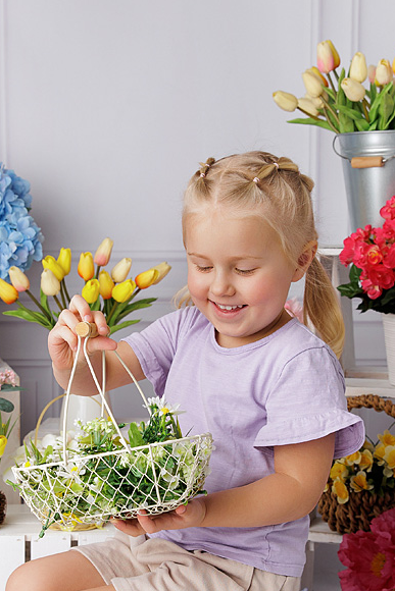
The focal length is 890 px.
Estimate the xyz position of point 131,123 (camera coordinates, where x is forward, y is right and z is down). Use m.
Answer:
(2.69, -0.20, -0.50)

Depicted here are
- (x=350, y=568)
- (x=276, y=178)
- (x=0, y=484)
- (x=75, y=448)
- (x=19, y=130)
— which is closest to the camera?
(x=75, y=448)

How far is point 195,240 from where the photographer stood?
1.40 meters

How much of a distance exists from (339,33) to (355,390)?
1135 mm

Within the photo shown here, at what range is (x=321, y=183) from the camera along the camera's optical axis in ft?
8.94

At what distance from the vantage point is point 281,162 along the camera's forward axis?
1447 mm

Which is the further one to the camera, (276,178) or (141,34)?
(141,34)

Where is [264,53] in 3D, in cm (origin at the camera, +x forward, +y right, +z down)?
(271, 19, -70)

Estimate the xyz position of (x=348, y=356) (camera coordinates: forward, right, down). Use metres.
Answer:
(2.37, 0.40, 0.16)

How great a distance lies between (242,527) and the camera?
135 cm

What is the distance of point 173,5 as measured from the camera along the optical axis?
2.69 meters

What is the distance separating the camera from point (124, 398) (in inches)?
105

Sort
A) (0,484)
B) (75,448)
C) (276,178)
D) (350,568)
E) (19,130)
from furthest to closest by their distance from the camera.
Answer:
(19,130), (0,484), (350,568), (276,178), (75,448)

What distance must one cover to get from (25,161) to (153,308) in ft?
1.88

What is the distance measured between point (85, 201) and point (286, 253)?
1389 mm

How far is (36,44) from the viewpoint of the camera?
2.67m

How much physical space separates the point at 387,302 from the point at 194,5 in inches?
45.5

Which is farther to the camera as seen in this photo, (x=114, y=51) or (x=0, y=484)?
(x=114, y=51)

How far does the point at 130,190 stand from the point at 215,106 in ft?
1.14

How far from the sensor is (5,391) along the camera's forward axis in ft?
7.27

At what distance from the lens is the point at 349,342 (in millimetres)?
2366

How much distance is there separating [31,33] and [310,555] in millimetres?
1678

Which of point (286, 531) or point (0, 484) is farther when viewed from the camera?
point (0, 484)
